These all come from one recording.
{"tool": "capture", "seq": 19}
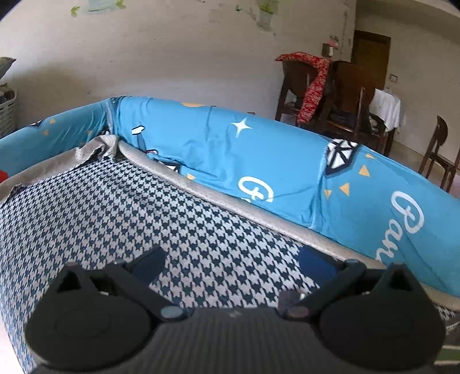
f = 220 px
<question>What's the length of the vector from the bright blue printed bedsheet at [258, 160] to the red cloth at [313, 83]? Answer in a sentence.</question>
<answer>It's about 116.2 centimeters.</answer>
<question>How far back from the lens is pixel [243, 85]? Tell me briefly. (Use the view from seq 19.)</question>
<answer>146.0 centimeters.</answer>
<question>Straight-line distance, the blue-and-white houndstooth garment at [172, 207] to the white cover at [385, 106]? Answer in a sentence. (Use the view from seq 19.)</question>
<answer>It's about 174.1 centimeters.</answer>
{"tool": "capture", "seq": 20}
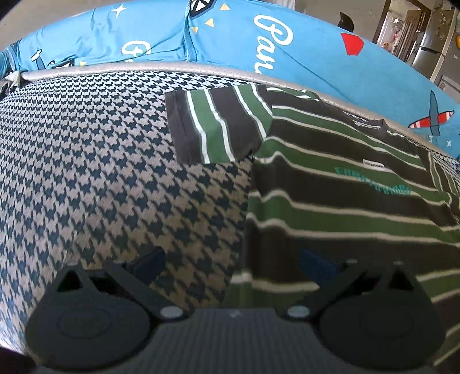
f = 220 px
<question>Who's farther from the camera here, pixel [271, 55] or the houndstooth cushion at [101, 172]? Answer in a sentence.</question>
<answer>It would be pixel [271, 55].</answer>
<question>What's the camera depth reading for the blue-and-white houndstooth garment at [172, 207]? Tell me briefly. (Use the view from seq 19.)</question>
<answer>Depth: 42.7 centimeters.</answer>
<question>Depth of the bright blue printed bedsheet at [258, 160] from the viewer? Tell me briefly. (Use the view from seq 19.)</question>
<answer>41.6 centimeters from the camera.</answer>
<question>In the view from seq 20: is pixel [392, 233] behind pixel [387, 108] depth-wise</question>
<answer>no</answer>
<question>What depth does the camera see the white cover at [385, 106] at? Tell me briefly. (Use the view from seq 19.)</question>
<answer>Estimated at 127.4 centimeters.</answer>
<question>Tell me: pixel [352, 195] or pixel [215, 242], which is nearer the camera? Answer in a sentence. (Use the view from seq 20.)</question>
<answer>That would be pixel [215, 242].</answer>
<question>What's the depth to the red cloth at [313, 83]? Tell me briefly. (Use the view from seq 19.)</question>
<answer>121.5 centimeters, roughly.</answer>
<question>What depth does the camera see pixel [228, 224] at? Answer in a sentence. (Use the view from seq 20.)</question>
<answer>The camera is 19.0 centimeters from pixel [228, 224].</answer>
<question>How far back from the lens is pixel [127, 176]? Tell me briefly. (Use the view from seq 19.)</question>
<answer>Depth: 50.1 centimeters.</answer>
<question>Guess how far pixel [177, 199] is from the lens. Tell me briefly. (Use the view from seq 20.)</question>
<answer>19.8 centimeters, roughly.</answer>
